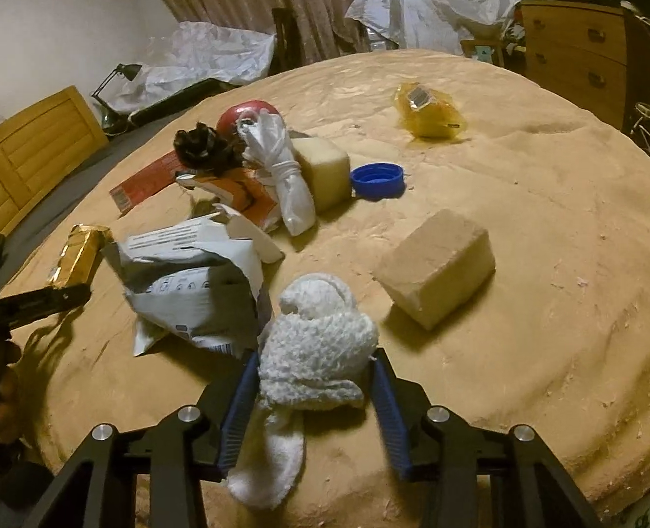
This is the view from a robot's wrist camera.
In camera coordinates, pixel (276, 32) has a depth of one hundred sixty centimetres.
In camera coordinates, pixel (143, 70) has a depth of one hundred forty centimetres.
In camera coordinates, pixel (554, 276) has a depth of eleven centimetres.
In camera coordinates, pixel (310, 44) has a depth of one hundred eighty-six centimetres.
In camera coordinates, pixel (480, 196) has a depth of seventeen centimetres.
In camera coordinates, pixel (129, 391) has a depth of thirteen centimetres.
